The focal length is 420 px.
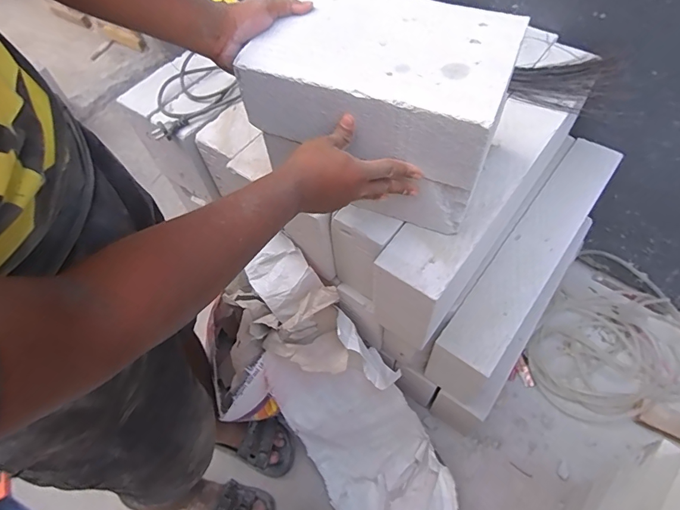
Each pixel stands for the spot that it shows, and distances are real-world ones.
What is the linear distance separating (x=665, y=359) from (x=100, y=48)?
2.437 m

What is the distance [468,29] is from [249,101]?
27.6 cm

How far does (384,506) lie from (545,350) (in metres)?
0.540

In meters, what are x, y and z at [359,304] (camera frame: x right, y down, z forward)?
(0.036, 0.090, 0.749)

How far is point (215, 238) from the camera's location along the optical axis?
13.37 inches

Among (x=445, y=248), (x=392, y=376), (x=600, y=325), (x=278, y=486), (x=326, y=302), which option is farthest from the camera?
(x=600, y=325)

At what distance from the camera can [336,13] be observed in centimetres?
52.6

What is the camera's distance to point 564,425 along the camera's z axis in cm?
96.3

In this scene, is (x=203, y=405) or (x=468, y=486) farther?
(x=468, y=486)

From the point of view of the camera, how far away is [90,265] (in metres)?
0.285

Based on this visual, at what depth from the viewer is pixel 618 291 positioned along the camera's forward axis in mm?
1119

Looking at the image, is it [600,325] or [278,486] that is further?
[600,325]

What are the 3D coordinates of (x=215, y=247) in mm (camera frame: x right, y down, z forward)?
(-101, -6, 336)

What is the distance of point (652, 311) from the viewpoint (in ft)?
3.525

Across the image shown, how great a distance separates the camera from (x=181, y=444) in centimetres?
52.9

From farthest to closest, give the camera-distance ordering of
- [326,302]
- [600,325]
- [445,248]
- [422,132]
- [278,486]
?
[600,325], [278,486], [326,302], [445,248], [422,132]

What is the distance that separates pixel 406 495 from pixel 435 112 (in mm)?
832

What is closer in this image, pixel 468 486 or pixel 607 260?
pixel 468 486

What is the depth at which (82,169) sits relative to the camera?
15.23 inches

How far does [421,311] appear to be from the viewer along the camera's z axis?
578mm

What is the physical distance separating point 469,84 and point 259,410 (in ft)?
2.300

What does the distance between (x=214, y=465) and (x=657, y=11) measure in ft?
4.044

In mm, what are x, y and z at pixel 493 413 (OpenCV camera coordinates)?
(371, 384, 1005)
